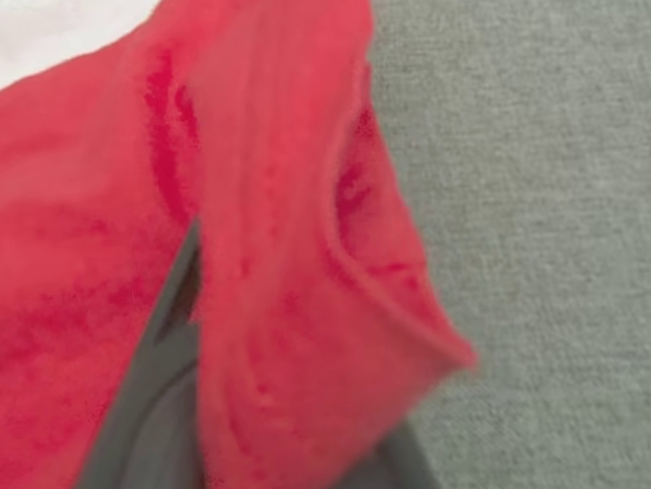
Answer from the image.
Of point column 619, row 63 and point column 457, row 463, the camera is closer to point column 457, row 463.
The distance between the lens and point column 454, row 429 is 14.2 cm.
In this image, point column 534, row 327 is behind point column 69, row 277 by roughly 2.3 cm.
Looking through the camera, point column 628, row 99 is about 17.9 cm away.
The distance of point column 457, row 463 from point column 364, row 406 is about 7.5 cm.
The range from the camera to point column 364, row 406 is 7.1 cm.
